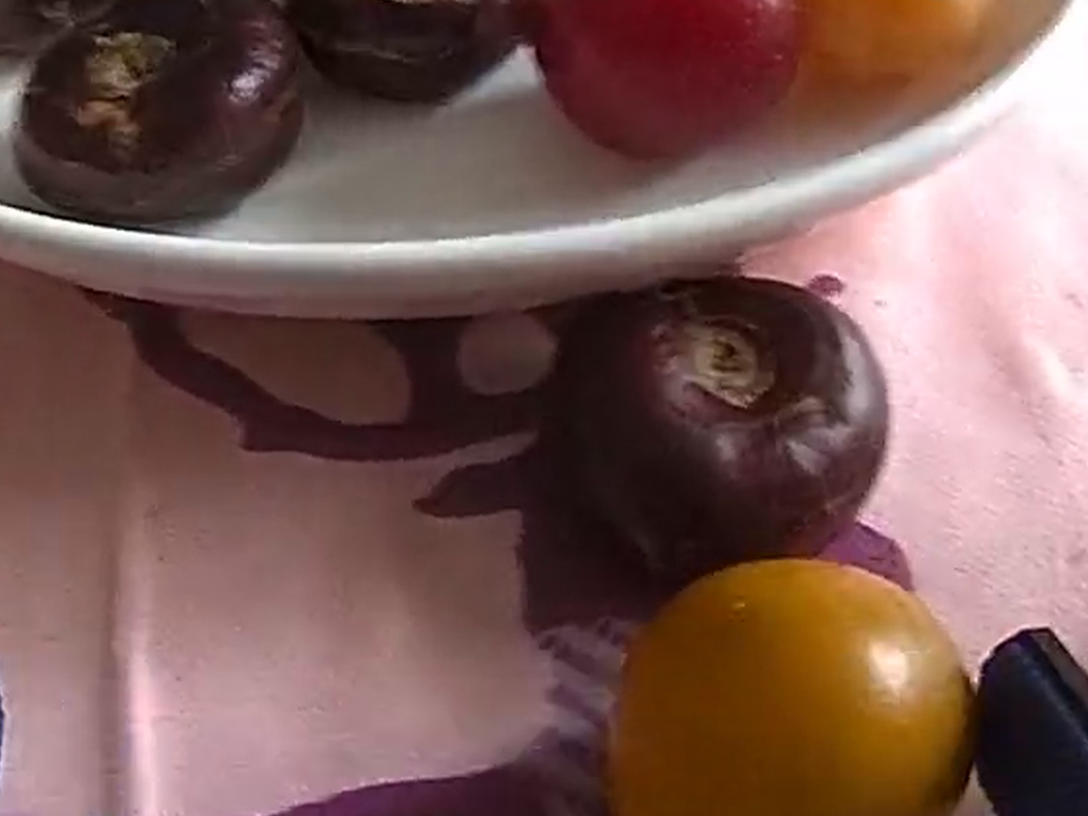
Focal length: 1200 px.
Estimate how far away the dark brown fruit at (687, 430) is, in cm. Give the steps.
Actual span ≈ 4.0 cm
Edges: (561, 463), (885, 381)
Span in pixels = √((885 − 561)² + (463 − 381)²) = 334 px
Distance from the camera = focal length × actual span / span in pixels = 1200 × 4.0 / 334 = 14.4 cm
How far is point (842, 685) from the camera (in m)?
0.10
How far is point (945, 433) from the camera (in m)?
0.15
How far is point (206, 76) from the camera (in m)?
0.16
